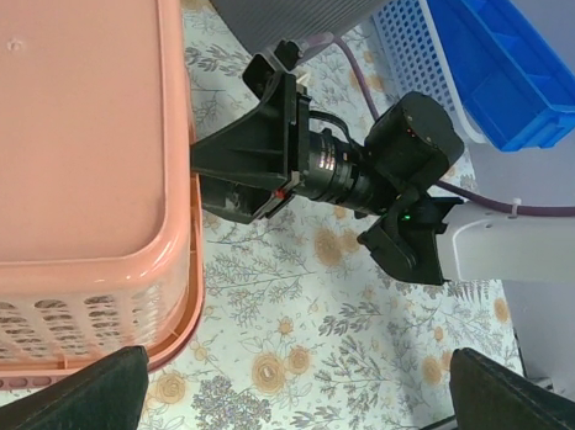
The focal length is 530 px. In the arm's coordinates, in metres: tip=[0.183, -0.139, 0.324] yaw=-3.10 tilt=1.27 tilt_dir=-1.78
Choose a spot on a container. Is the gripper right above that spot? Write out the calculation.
Container: at (5, 205)
Where the gripper would land: (34, 417)
Offset right in the picture ≈ -0.065 m
Offset up in the picture ≈ 0.076 m
Picture right, in the arm's axes = (cos(yaw), sin(yaw)) = (cos(-3.10), sin(-3.10)) = (-0.999, -0.042)
Picture up, in the arm's axes = (-sin(yaw), cos(yaw)) = (0.042, -0.999)
Move = offset right × picture right + offset up × picture up = -0.065 × (-0.999, -0.042) + 0.076 × (0.042, -0.999) = (0.068, -0.073) m
Goal = tip + move = (0.183, -0.139) + (0.068, -0.073) = (0.251, -0.212) m
Distance to move = √(0.068² + (-0.073)²) = 0.100 m
Lined up (within 0.02 m)? 0.100 ≥ 0.02, so no
